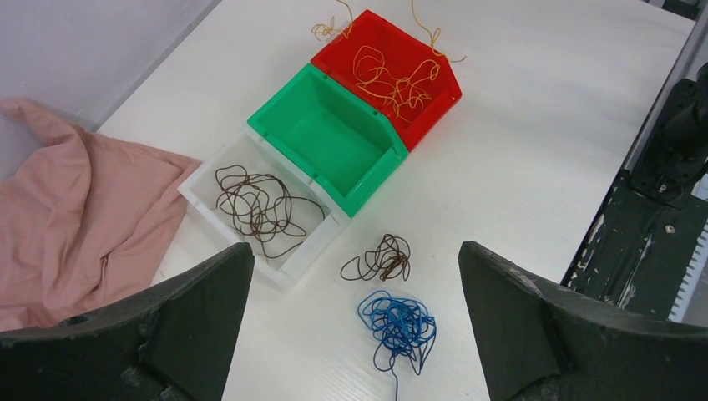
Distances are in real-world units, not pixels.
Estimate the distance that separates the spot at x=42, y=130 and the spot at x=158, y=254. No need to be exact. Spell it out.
twenty-three centimetres
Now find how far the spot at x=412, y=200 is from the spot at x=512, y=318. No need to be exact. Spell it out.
forty-one centimetres
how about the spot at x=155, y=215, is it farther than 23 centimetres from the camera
yes
